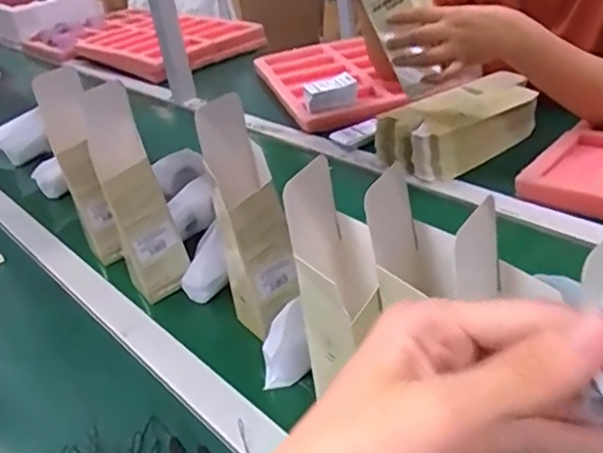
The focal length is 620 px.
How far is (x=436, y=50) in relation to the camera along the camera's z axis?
86.6cm

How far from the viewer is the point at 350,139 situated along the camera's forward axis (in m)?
1.078

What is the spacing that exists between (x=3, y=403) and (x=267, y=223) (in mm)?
372

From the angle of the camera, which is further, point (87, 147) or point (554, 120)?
point (554, 120)

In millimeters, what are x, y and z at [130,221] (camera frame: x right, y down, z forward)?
(-189, -6, 686)

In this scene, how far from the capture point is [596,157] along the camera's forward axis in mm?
870

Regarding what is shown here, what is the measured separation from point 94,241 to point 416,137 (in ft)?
1.542

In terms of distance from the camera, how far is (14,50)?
2.565 meters

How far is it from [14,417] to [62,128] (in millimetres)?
331

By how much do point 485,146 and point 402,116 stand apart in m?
0.135

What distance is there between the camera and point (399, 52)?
88.6cm

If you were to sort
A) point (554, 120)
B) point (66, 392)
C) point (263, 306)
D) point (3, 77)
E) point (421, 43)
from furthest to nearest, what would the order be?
point (3, 77) > point (554, 120) > point (421, 43) > point (66, 392) > point (263, 306)

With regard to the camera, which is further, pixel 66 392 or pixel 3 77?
pixel 3 77

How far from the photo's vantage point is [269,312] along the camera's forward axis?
62.6 cm

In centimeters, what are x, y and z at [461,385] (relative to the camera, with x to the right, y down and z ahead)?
(4.9, 4.9, 19.0)

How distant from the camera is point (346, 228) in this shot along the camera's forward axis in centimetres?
47.6

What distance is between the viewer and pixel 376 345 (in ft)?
0.700

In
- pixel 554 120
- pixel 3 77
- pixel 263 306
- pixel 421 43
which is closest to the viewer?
pixel 263 306

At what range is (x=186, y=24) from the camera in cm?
186.5

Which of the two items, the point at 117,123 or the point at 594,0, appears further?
the point at 594,0

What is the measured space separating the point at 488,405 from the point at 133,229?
0.559 meters

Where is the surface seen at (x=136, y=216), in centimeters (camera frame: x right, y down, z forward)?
(-18.3, -1.1, 68.7)

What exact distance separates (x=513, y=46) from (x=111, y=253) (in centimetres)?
61.6
